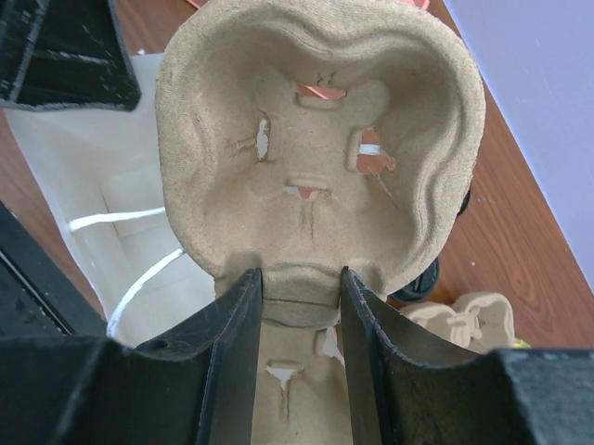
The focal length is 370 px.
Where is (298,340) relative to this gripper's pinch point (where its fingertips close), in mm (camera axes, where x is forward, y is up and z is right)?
(13, -32, -1)

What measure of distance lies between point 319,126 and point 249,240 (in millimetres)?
55

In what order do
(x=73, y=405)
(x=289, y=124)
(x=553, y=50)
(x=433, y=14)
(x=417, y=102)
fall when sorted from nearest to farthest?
(x=73, y=405), (x=417, y=102), (x=289, y=124), (x=553, y=50), (x=433, y=14)

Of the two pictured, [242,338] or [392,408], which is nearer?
[392,408]

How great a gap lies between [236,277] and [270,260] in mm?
14

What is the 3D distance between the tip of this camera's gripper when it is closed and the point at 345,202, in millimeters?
36

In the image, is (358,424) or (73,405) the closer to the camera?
(73,405)

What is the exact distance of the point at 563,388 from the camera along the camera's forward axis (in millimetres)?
31

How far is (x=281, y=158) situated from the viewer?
0.510 ft

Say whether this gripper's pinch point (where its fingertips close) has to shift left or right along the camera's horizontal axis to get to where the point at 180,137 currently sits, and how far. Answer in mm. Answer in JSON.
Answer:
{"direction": "left", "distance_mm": 38}

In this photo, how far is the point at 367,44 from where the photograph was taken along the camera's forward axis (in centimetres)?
11.1

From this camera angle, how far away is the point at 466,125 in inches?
4.59

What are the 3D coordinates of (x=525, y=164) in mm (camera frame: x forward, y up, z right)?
(681, 120, 417)

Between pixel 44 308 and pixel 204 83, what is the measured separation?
1.296 feet

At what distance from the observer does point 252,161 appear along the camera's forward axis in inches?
6.03

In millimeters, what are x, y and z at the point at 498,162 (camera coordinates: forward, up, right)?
(654, 119, 351)

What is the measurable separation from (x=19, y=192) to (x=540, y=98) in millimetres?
749

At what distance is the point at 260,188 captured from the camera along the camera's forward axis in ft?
0.512

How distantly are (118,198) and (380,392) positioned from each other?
16.81 inches

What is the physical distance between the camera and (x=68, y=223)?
40.3cm

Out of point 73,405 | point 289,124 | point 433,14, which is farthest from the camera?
point 433,14

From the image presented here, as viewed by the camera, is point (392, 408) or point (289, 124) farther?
point (289, 124)

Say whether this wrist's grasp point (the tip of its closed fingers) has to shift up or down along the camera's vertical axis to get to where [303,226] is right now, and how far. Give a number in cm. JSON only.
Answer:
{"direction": "up", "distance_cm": 1.9}

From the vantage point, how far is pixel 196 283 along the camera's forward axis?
45.2 centimetres

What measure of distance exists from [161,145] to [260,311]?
0.065 m

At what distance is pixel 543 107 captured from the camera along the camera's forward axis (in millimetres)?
601

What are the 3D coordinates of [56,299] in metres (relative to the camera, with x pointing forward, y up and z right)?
(0.397, -0.079, -0.273)
